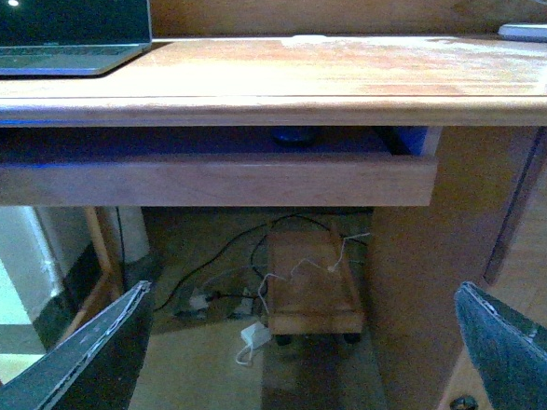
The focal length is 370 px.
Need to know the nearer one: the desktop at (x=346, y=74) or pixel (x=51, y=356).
I'd say pixel (x=51, y=356).

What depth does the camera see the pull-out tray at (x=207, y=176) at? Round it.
It's 35 centimeters away.

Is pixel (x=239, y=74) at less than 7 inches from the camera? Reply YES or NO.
NO.

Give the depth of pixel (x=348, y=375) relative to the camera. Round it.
100 centimeters, roughly.

